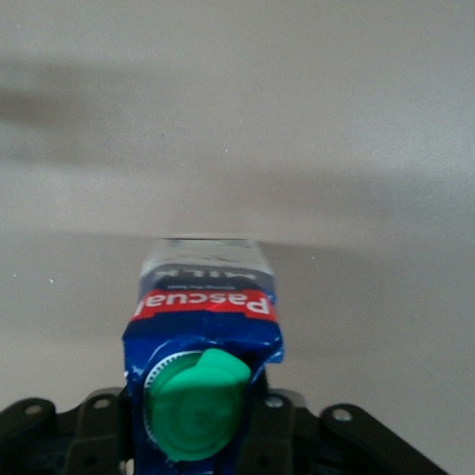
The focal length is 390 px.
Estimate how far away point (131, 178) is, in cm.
29.7
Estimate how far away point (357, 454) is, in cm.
9.4
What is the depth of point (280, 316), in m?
0.32
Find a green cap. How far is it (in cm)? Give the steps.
Position in the image: (196, 402)
Edges: (143, 405), (243, 405)
Size in pixels = 243 - 143 = 100 px
Real size ≈ 3.0 cm
Depth = focal length * real size / size in pixels = 390 * 3.0 / 100 = 11.7 cm
